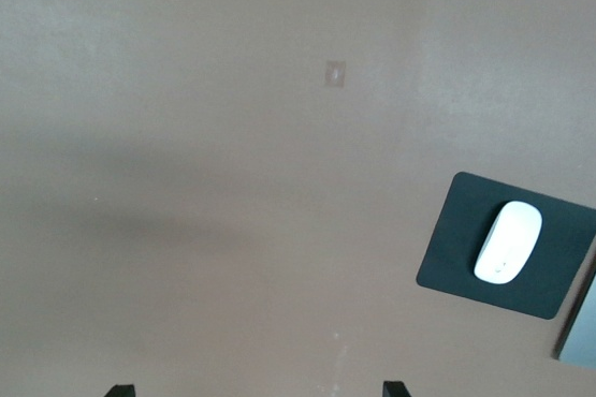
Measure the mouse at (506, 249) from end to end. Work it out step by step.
Actual span ≈ 11.2 cm
Opposite edges: (490, 283), (529, 204)
Span in the image = √((529 − 490)² + (283 − 204)²) = 88 px
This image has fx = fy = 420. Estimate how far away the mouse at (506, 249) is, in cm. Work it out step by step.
Distance = focal length × actual span ÷ span in the image = 420 × 11.2 ÷ 88 = 53.5 cm
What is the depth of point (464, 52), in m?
0.49
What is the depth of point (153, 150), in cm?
52.9
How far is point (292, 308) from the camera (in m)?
0.58
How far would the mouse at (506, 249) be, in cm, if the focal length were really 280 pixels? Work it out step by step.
Distance = focal length × actual span ÷ span in the image = 280 × 11.2 ÷ 88 = 35.6 cm
